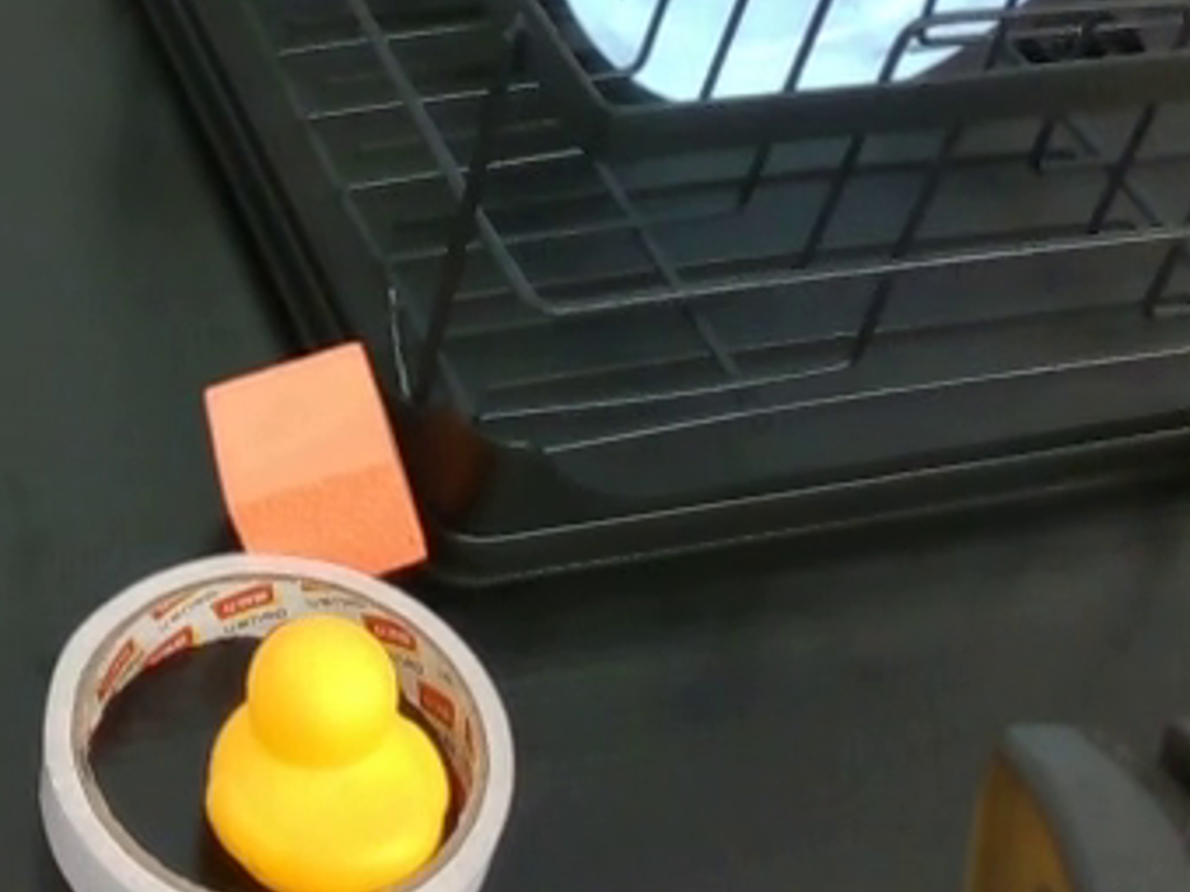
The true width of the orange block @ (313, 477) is 3.9 cm.
